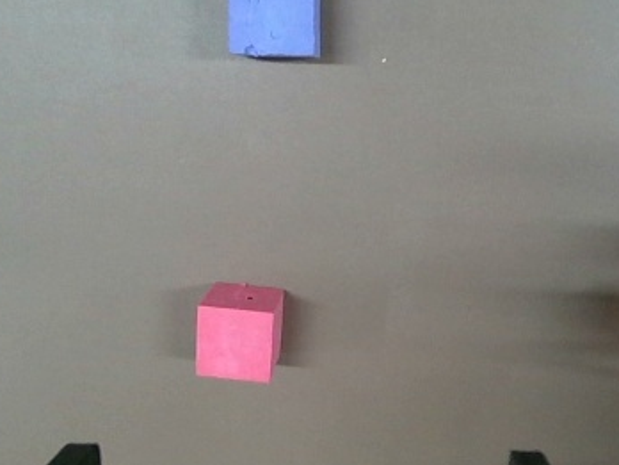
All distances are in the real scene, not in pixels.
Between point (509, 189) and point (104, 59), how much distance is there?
344 mm

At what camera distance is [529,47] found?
529 millimetres

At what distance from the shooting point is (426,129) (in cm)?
55.0

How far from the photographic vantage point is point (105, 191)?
0.587 meters

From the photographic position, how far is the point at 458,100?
543 mm

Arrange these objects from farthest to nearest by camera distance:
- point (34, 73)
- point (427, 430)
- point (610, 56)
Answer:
point (427, 430) > point (34, 73) > point (610, 56)

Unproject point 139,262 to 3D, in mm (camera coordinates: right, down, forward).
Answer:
(-144, 26, 598)

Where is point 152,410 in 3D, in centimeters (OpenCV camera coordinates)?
(-14.1, 16.0, 62.8)

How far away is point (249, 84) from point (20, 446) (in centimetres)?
39.4

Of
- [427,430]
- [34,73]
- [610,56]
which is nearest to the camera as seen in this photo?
[610,56]

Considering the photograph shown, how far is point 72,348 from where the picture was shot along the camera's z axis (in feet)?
2.040

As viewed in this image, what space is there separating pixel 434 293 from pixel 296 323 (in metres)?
0.122

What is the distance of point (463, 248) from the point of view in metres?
0.569

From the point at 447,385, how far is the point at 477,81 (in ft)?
0.853

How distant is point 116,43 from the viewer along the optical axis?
0.558 meters

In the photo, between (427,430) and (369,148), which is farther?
(427,430)

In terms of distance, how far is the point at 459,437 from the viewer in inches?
23.87

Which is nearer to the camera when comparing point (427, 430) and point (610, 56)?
point (610, 56)

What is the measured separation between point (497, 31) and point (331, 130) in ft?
0.496

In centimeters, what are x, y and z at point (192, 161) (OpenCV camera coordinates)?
(-9.5, -5.9, 57.4)

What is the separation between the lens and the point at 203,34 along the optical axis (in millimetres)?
550

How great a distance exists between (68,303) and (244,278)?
0.157m

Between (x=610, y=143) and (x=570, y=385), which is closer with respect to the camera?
(x=610, y=143)
